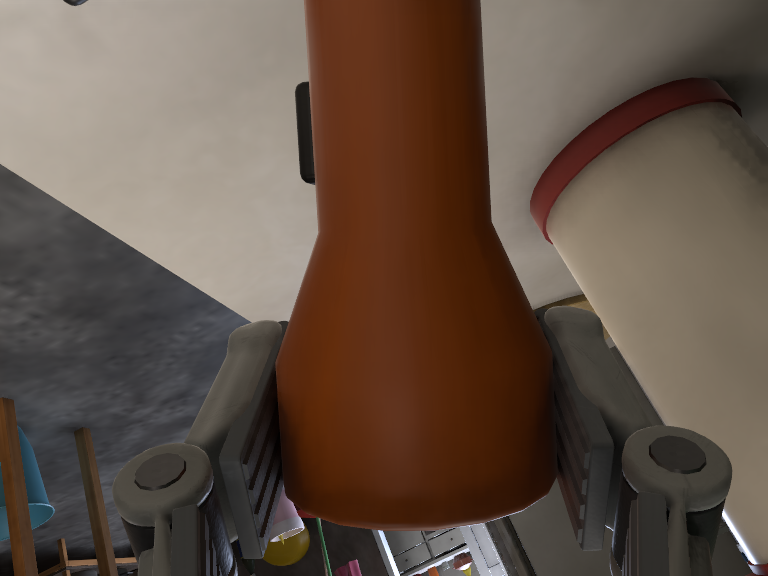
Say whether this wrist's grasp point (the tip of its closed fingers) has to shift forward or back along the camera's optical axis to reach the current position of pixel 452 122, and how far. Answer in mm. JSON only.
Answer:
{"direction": "back", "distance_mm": 23}

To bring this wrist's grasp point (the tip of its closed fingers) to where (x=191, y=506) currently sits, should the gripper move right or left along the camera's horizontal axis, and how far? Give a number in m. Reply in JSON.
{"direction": "left", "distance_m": 0.035}

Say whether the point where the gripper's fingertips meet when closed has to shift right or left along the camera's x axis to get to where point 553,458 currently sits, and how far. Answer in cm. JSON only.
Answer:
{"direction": "right", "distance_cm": 2.5}

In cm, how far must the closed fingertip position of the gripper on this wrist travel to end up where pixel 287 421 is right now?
3.1

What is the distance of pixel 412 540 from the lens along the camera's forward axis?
5546 mm

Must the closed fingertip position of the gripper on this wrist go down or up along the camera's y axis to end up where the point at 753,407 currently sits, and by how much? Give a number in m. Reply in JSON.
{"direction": "down", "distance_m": 0.042}

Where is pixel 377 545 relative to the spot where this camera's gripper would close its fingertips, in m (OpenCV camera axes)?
(-0.054, 1.858, 4.556)

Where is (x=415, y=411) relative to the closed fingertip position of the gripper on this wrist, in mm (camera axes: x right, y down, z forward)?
(-1, -3, -33)

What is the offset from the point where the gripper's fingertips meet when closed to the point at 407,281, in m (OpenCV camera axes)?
(-0.003, -0.023, -0.028)

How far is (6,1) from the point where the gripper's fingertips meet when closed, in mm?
196

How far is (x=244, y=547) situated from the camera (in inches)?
4.44

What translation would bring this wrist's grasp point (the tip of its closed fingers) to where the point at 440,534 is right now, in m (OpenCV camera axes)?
(0.516, 2.255, 5.802)

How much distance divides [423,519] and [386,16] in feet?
0.27

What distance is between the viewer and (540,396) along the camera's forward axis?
4.40 inches

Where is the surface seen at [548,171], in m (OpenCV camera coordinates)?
(0.114, -0.081, 0.446)

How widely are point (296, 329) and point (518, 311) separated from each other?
0.04 meters

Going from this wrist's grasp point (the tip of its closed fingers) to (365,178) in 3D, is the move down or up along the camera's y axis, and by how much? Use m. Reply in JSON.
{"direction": "up", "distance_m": 0.041}

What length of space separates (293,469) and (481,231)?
0.178 ft

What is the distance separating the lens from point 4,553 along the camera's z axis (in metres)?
3.22

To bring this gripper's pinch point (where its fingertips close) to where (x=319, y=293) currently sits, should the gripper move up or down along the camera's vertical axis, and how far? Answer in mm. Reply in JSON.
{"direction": "up", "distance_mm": 21}
